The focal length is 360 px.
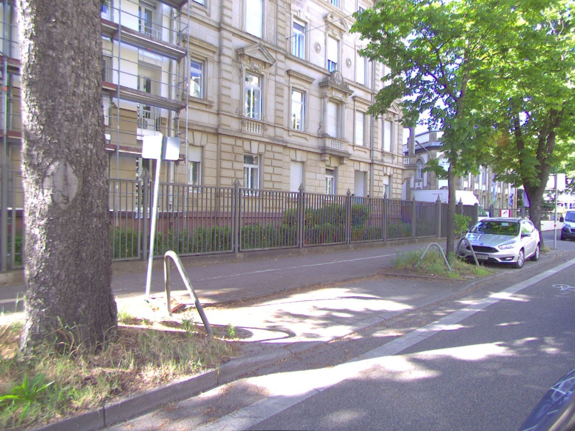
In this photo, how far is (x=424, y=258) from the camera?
31.8 ft

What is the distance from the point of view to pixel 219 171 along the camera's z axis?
52.6ft

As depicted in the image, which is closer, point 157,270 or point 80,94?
point 80,94

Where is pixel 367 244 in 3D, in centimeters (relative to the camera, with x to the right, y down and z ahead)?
(304, 106, 1381)

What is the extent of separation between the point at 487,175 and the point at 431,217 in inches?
1121

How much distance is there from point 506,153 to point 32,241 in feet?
73.4

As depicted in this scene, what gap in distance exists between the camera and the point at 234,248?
1166 centimetres

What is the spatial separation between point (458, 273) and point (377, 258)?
2655 mm

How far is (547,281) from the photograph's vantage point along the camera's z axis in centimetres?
878

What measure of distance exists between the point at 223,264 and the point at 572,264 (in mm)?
11170

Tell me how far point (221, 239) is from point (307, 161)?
11.3m

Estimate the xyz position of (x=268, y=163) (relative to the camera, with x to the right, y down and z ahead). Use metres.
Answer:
(-0.98, -2.53, 17.93)

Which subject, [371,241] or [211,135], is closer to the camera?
[371,241]

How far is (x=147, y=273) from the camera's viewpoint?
24.5 feet

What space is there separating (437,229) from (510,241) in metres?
7.63

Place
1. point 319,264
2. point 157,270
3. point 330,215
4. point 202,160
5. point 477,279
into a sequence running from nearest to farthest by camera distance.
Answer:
point 157,270
point 477,279
point 319,264
point 330,215
point 202,160

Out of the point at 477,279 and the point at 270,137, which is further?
the point at 270,137

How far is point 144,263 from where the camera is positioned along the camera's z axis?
7.82 metres

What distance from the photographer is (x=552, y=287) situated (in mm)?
7953

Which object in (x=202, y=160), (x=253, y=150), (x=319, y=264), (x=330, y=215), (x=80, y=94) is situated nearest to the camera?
(x=80, y=94)

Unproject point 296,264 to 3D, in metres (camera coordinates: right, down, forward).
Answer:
(0.23, 1.22, 9.31)

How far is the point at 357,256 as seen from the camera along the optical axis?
37.0 feet

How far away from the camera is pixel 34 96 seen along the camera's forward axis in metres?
2.84
